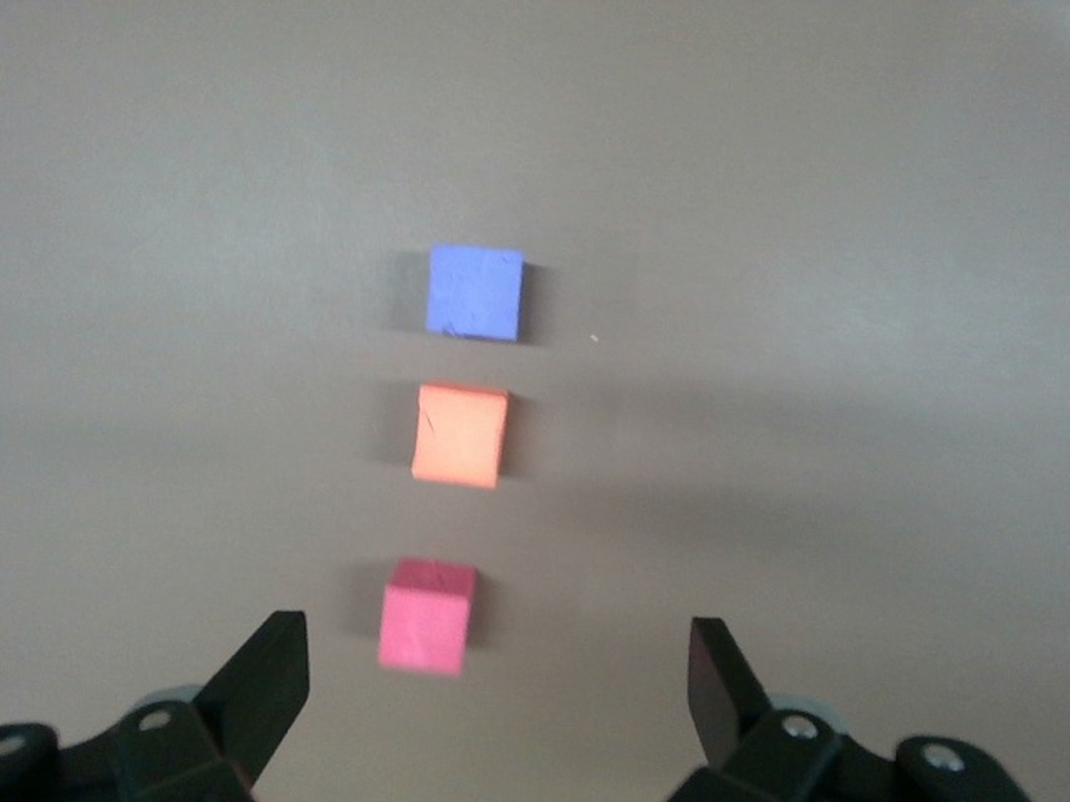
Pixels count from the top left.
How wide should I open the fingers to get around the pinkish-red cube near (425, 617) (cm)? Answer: 6.3cm, roughly.
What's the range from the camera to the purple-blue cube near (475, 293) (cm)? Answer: Looks like 43.3cm.
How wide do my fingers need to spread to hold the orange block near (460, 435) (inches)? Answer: Maybe 2.3in.
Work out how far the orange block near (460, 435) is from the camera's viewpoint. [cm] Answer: It's about 44.4cm away.
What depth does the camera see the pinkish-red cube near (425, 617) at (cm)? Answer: 46.7cm, roughly.
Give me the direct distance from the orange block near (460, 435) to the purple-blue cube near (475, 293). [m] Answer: I'd say 0.097m.
